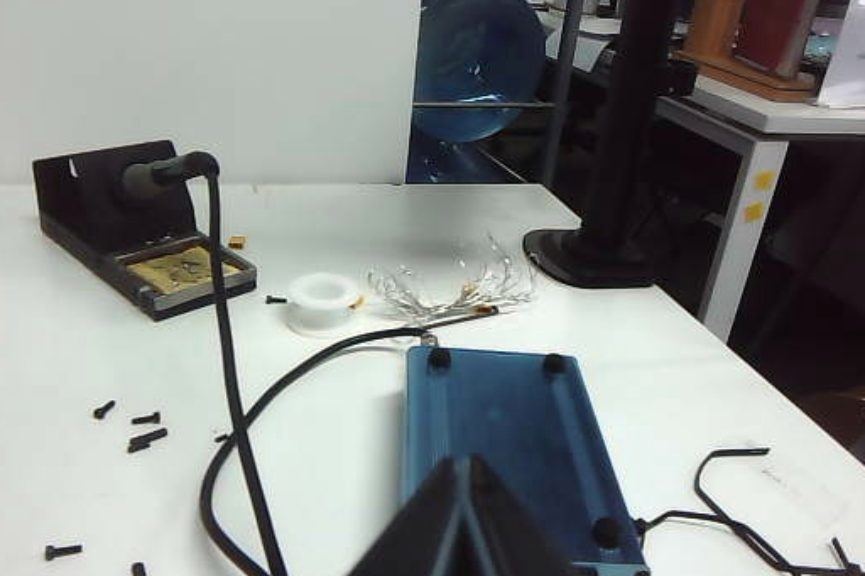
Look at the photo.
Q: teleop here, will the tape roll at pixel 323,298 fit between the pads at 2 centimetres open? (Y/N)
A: N.
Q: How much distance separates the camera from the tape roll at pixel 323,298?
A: Approx. 49.0 centimetres.
